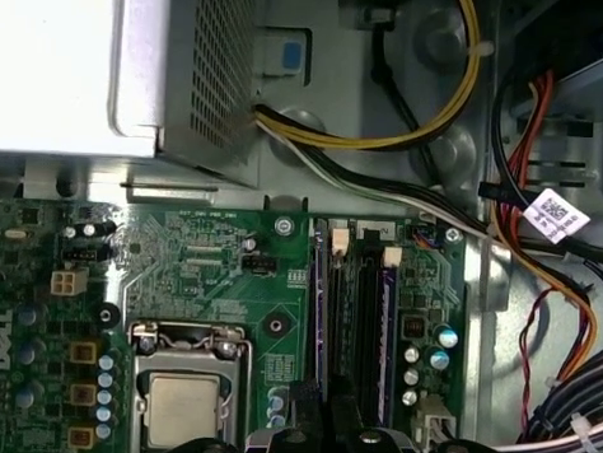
Between point (415, 177) and point (221, 115), the one closer to the camera is point (221, 115).
In this image, the depth of point (328, 308) is roughly 213 millimetres.
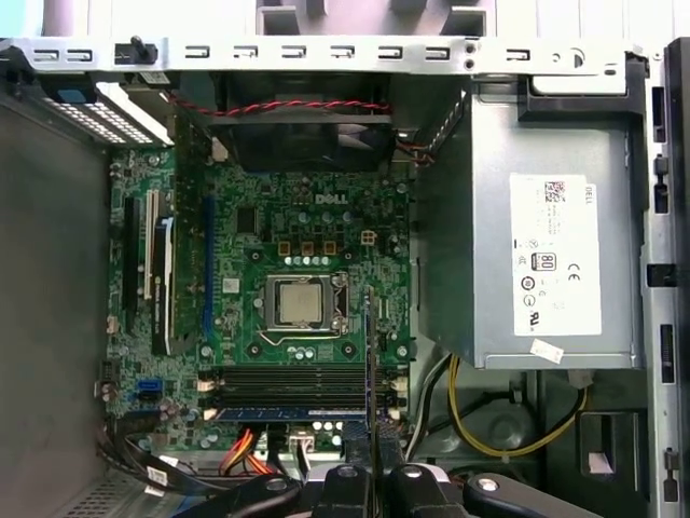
In this image, the depth of point (333, 379) is roughly 337 millimetres.
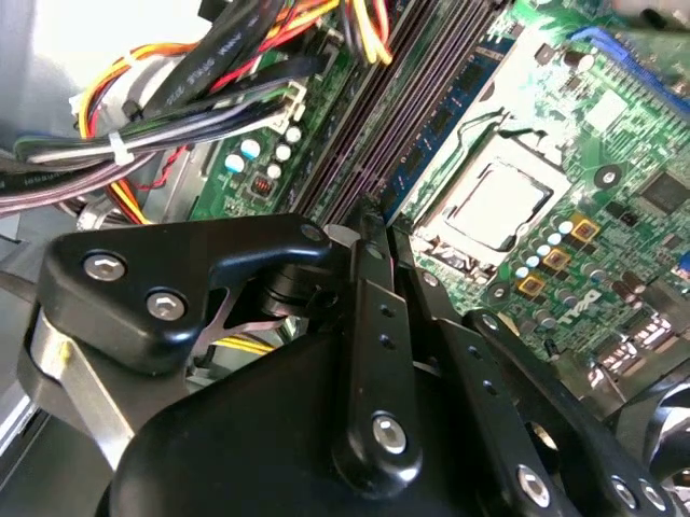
In this image, the depth of point (628, 147) is roughly 183 millimetres.
